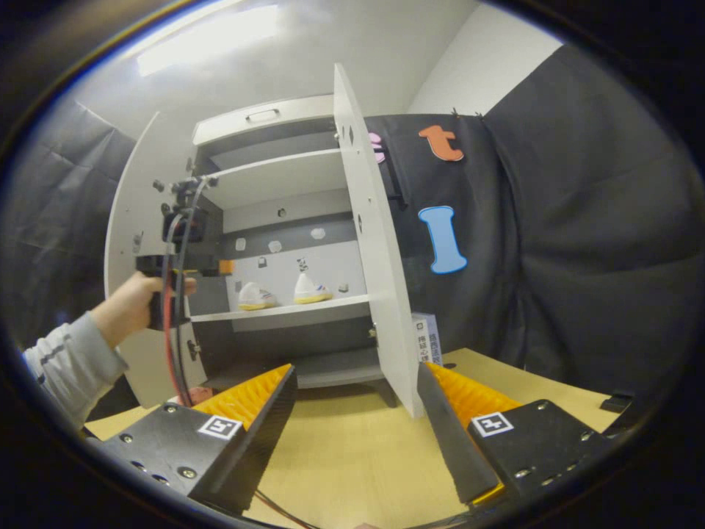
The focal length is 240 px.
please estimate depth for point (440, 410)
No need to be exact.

9 centimeters

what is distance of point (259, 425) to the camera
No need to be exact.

7 centimeters

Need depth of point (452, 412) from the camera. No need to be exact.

8 centimeters

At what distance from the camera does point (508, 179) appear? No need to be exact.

91 centimeters

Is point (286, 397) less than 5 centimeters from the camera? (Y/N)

N

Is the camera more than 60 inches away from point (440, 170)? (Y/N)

N

